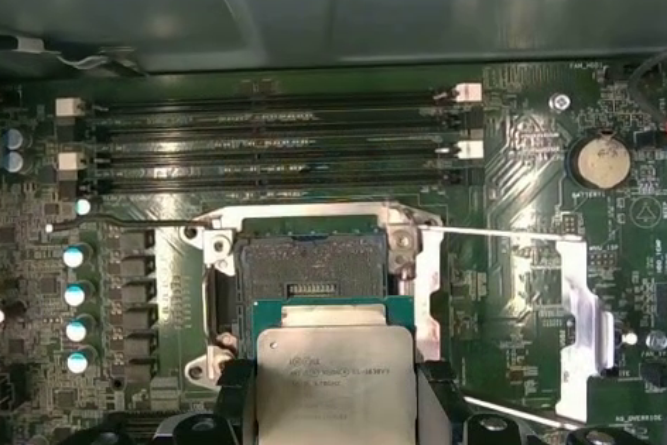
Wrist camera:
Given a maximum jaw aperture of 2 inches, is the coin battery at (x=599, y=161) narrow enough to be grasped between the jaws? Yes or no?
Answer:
yes
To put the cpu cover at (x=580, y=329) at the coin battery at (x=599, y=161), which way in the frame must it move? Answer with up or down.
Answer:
up
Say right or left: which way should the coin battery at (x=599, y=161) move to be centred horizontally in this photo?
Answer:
left
